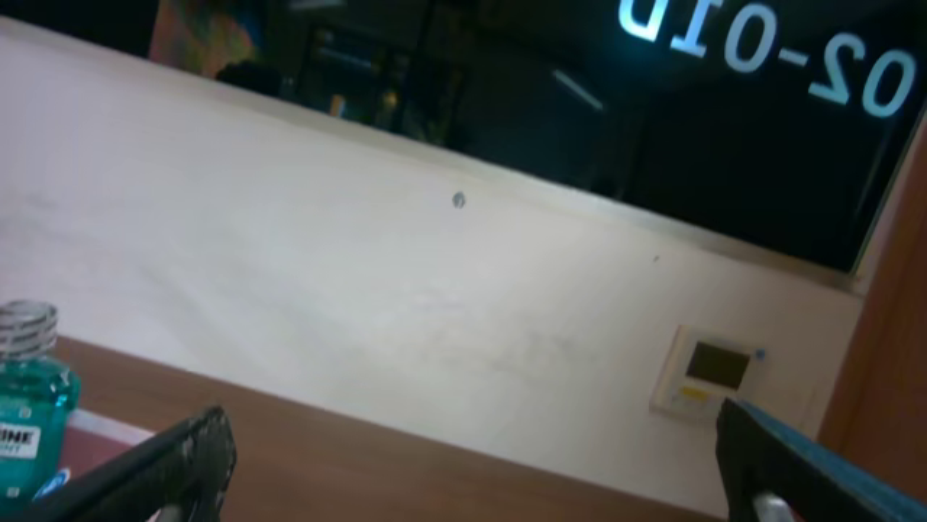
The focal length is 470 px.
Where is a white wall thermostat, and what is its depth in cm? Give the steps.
Pixel: (713, 369)
Edge pixels: (695, 419), (721, 338)
Apparent size = sqrt((721 - 695)^2 + (419 - 338)^2) = 85 px
True size ≈ 12.0 cm
Distance from the camera = focal length * true size / apparent size = 470 * 12.0 / 85 = 66.4 cm
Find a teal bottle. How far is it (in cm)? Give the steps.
Pixel: (39, 384)
Edge pixels: (39, 303), (39, 486)
Apparent size = 486 - 303 = 183 px
True size ≈ 13.7 cm
Distance from the camera = focal length * true size / apparent size = 470 * 13.7 / 183 = 35.2 cm
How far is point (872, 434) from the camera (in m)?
0.596
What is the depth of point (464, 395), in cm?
65.3
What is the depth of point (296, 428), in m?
0.587
